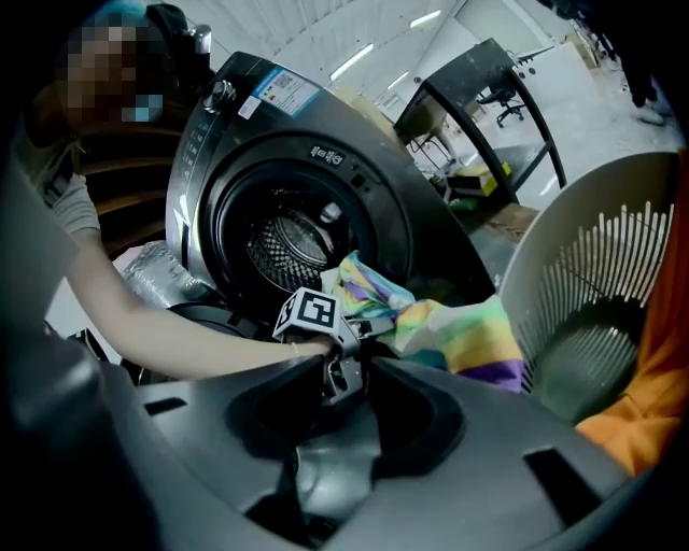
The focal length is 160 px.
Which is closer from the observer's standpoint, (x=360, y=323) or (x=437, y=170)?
(x=360, y=323)

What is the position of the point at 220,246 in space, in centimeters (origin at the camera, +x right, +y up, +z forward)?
(-30.4, 6.9, 32.7)

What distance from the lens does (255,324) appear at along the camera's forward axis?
1.361 feet

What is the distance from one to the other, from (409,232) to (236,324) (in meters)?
0.467

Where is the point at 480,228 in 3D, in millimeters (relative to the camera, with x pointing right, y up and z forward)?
(554, 195, 547)

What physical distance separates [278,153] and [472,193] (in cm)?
80.1

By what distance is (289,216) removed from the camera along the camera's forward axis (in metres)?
0.724

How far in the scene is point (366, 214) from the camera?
0.892 ft

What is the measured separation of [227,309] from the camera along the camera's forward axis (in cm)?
38.9

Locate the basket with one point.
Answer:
(580,280)

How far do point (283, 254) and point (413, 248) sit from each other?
618 millimetres

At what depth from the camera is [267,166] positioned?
0.772 ft

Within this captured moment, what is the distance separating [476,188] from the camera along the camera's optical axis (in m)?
0.543

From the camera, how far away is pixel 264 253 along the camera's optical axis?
0.624 metres

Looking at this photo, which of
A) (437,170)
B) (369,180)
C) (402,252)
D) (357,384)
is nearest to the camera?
(357,384)

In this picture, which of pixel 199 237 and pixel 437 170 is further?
pixel 437 170

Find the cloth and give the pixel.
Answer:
(453, 322)

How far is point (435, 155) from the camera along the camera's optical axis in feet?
2.666

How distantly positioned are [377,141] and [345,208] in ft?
0.396
